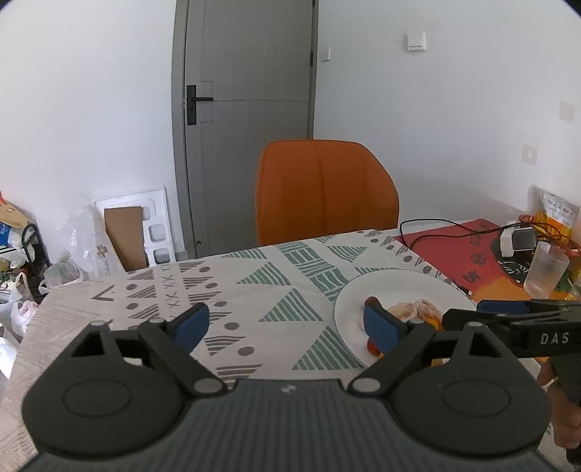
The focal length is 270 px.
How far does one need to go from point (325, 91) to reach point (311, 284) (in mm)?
1454

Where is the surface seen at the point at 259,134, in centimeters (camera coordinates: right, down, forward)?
(-17.4, -66.1, 154.9)

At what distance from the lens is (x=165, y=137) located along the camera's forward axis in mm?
1333

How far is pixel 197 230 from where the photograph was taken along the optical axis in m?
1.652

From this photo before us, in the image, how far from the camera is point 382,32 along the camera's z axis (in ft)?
3.007

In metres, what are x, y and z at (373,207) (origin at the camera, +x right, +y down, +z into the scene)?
(0.267, -0.112, 0.814)

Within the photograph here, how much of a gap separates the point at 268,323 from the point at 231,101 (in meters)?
1.436

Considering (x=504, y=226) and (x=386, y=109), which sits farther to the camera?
(x=386, y=109)

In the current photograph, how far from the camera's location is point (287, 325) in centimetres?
32.5

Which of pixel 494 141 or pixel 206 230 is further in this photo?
pixel 206 230

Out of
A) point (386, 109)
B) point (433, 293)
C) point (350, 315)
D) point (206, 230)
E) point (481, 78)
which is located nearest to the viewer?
point (350, 315)

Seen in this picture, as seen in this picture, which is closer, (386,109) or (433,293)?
(433,293)

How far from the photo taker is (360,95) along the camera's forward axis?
119.3 centimetres

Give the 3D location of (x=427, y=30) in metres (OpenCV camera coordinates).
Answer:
(0.551, -0.840, 0.708)

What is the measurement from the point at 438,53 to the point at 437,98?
19.2 centimetres

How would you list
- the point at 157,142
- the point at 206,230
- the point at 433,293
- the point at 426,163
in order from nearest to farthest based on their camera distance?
the point at 433,293
the point at 426,163
the point at 157,142
the point at 206,230

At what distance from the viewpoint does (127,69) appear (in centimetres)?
105.4

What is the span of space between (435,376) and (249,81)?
1.662 meters

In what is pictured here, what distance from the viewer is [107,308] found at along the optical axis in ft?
1.065

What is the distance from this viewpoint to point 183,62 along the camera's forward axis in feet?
3.825

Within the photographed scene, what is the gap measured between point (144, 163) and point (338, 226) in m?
1.178

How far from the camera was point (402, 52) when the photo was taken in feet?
2.843

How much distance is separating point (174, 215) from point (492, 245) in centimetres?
159.3
